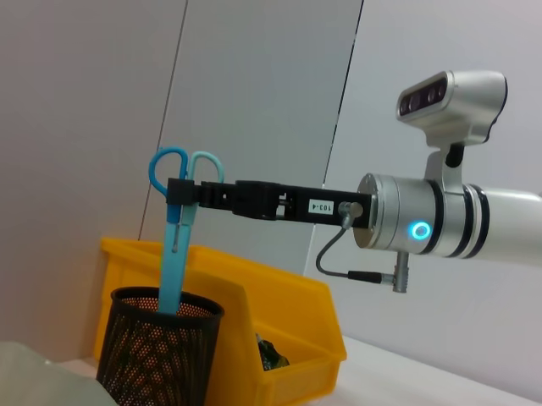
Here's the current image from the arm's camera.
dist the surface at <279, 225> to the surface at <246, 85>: 0.232 meters.
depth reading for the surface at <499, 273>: 0.760 meters.
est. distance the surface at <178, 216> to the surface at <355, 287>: 0.549 meters.
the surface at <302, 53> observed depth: 0.759 meters.
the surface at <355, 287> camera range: 0.855 meters.
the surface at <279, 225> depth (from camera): 0.794 meters.
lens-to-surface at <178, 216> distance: 0.365 meters.
